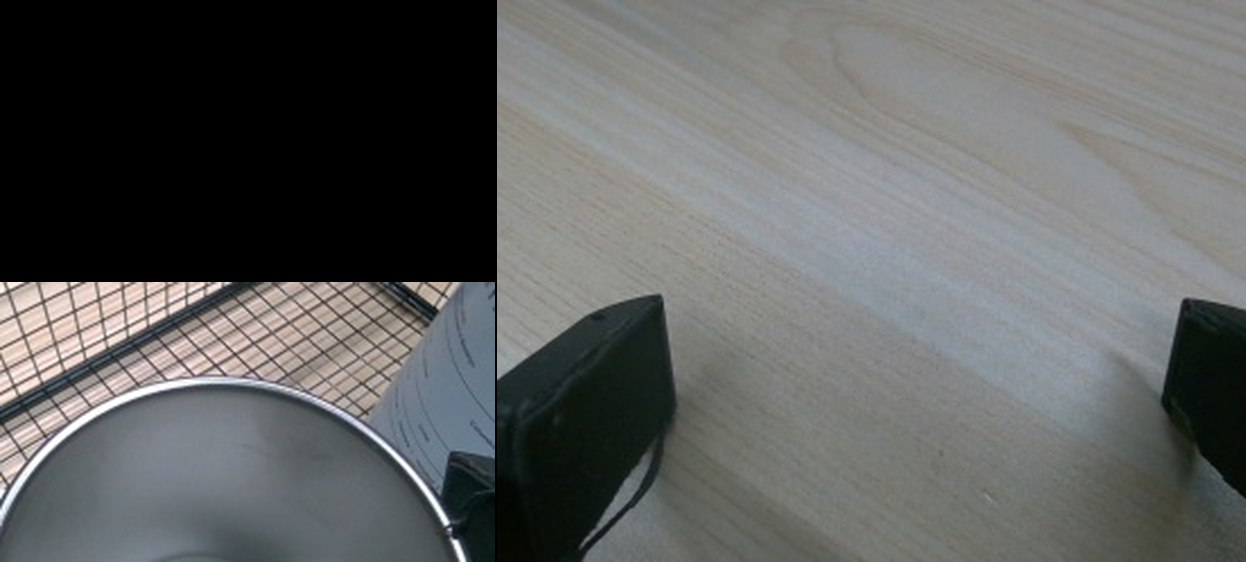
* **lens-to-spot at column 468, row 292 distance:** 136 millimeters
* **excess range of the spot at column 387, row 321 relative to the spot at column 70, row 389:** 52 millimeters
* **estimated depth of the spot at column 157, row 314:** 270 millimeters
